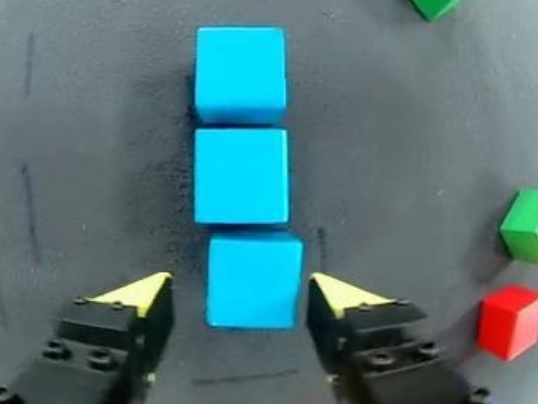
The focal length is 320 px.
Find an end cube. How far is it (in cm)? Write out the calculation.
Position in the image: (254, 279)
Opposite edges: (207, 280), (303, 280)
Apparent size = 303 − 207 = 96 px
Physical size ≈ 3.0 cm
Depth = focal length × physical size / apparent size = 320 × 3.0 / 96 = 10.0 cm
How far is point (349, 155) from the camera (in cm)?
13.1
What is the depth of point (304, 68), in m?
0.135
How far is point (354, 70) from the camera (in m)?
0.135
